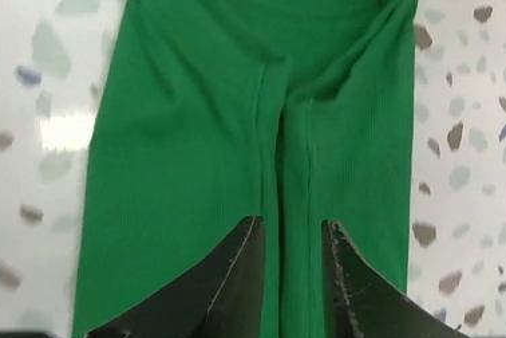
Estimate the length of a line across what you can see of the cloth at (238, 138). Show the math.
Real size ≈ 18.1 cm
Edge pixels: (94, 135), (410, 142)
Apparent size = √((410 − 94)² + (142 − 135)²) = 316 px
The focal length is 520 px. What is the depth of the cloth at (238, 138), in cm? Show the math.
Depth = focal length × real size / apparent size = 520 × 18.1 / 316 = 29.8 cm
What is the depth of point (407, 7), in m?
0.32
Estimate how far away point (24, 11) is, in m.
0.24
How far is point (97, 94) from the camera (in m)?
0.25
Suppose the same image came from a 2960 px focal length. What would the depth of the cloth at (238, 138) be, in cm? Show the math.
Depth = focal length × real size / apparent size = 2960 × 18.1 / 316 = 169.5 cm
